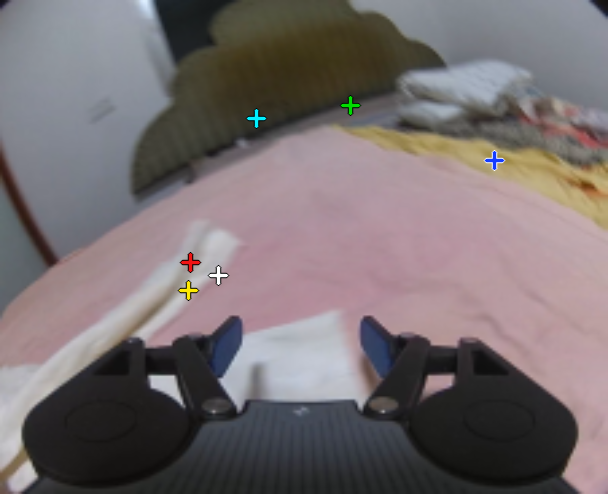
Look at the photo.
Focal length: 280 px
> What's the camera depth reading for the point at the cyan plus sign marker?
1353 mm.
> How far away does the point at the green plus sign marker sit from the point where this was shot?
1389 mm.
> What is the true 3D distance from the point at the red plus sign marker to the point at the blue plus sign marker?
480 mm.
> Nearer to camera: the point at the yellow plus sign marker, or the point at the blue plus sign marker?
The point at the yellow plus sign marker.
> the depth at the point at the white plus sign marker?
311 mm.
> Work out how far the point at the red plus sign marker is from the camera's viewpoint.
355 mm.
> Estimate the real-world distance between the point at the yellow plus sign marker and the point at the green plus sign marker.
1442 mm.
